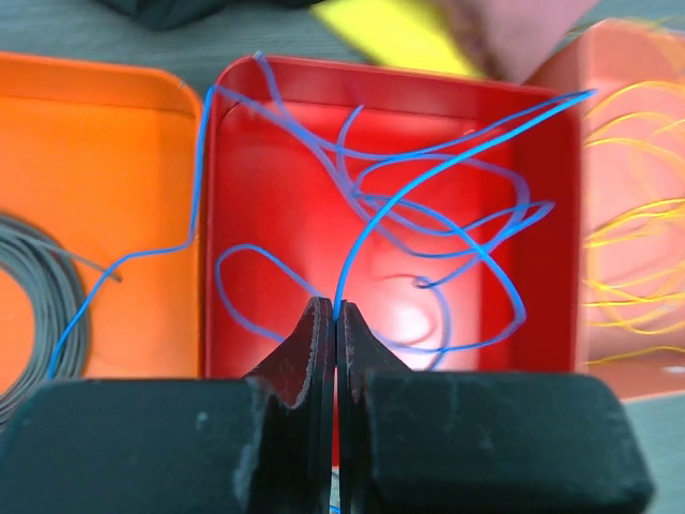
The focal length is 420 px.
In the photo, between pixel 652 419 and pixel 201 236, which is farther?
pixel 652 419

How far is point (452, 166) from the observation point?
0.849 feet

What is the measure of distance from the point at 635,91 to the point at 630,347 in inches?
7.00

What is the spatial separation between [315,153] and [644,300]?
9.86 inches

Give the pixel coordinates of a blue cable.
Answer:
[428, 174]

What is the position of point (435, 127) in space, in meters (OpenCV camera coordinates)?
(0.056, -0.080, 0.256)

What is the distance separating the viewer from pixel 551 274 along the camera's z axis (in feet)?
0.765

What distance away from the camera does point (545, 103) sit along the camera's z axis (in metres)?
0.223

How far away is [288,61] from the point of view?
0.182 meters

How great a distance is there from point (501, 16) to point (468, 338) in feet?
0.583

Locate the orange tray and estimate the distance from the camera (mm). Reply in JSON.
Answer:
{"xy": [107, 161], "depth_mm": 218}

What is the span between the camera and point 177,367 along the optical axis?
226 millimetres

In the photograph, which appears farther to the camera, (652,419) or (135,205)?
(652,419)

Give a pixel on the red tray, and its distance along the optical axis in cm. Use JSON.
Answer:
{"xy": [278, 193], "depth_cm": 23.6}

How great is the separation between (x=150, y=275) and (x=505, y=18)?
22.1cm

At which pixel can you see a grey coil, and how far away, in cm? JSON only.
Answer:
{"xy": [44, 289], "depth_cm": 20.6}

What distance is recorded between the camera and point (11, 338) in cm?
20.8

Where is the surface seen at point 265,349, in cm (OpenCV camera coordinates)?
(-4.4, 5.1, 23.6)

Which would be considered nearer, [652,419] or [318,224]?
[318,224]

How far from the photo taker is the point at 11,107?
0.683ft

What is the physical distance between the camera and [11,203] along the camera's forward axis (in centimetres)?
20.9
